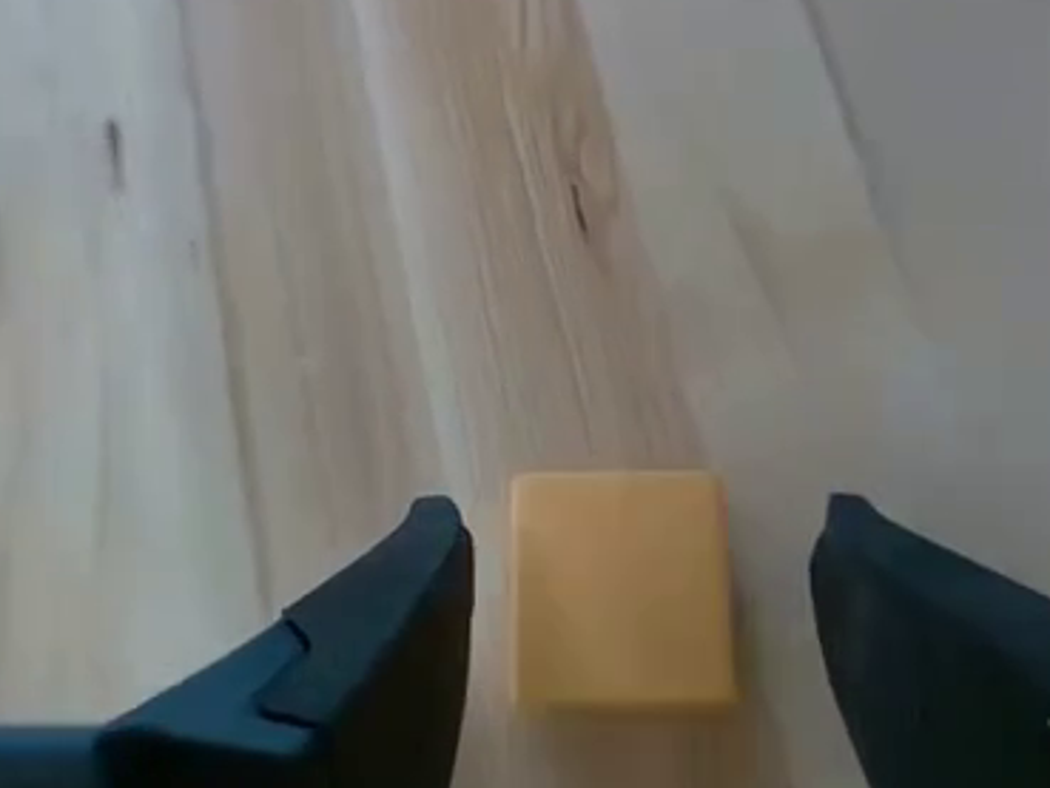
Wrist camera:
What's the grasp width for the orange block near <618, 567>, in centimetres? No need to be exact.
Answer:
3cm.
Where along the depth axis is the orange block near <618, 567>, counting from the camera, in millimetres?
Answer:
123mm.
